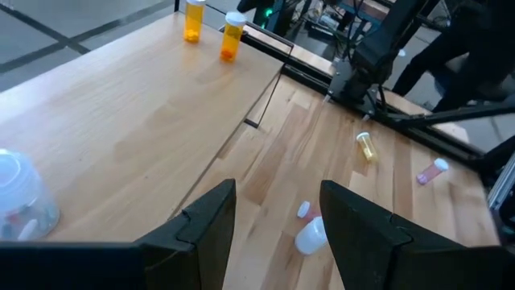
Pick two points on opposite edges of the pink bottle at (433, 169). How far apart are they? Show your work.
Physical size ~ 6.3 cm
Edge pixels: (418, 180), (445, 162)
Size in pixels = sqrt((445 - 418)**2 + (180 - 162)**2) = 32 px
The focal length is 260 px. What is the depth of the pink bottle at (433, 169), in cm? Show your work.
Distance = focal length * physical size / size in pixels = 260 * 6.3 / 32 = 51.2 cm
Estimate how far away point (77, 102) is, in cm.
25.1
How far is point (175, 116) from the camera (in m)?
0.275
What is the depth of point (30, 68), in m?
1.496
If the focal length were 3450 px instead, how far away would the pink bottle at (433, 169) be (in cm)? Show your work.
Distance = focal length * physical size / size in pixels = 3450 * 6.3 / 32 = 679.2 cm
